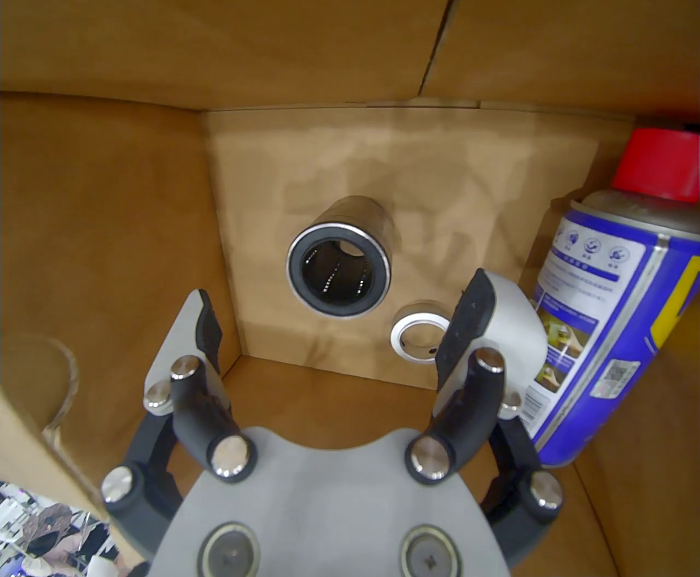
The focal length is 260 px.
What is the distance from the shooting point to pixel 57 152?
0.338ft

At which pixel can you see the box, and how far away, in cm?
(110, 219), 13.1 cm

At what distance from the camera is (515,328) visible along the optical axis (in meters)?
0.075

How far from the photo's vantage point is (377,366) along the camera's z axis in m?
0.236

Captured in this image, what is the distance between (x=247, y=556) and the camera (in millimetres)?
45

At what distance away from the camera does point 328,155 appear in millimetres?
167

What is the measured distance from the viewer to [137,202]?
14.3 centimetres

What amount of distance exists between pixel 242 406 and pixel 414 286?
0.173m

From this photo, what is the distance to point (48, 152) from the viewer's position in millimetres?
100

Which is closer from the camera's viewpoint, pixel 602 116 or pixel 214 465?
pixel 214 465

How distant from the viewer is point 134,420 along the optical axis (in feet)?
0.520

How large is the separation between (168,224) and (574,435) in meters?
0.275

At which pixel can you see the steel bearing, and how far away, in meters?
[340, 256], 0.179 meters

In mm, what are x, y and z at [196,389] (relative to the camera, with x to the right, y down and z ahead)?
(-40, 32, 75)

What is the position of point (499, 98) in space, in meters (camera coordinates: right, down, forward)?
(0.084, -0.092, 0.124)

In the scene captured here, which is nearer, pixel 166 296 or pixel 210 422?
pixel 210 422

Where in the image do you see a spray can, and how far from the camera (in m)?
(607,328), 0.109 m

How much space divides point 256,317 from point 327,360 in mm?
78

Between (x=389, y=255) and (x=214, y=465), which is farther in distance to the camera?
(x=389, y=255)

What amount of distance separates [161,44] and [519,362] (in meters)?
0.132

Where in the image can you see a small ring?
[418,339]
